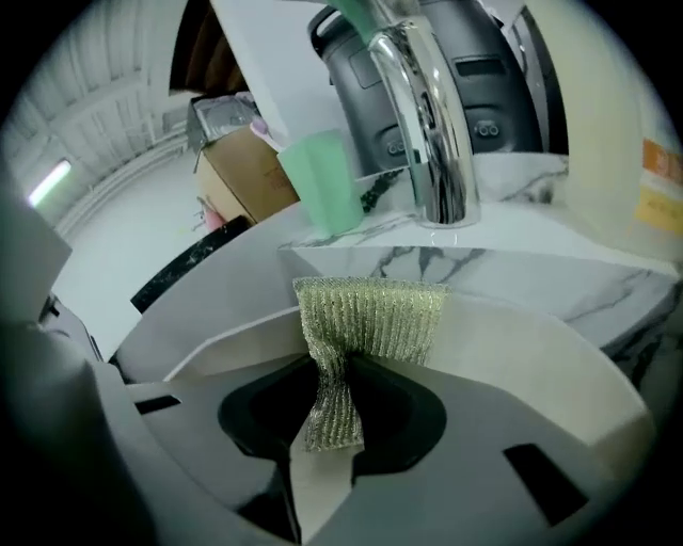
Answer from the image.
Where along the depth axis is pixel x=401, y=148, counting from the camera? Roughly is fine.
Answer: Somewhere near 36 centimeters.
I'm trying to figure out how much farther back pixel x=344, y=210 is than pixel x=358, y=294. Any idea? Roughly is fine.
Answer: Roughly 4 centimeters farther from the camera.
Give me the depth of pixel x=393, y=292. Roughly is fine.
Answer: The depth is 11 centimeters.
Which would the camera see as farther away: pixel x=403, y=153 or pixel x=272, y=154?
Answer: I'd go with pixel x=272, y=154.
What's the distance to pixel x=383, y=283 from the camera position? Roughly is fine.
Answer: Roughly 11 centimeters from the viewpoint.
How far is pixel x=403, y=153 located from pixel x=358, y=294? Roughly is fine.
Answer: That's roughly 46 centimeters.
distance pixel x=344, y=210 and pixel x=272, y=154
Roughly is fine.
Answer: Somewhere around 60 centimeters.
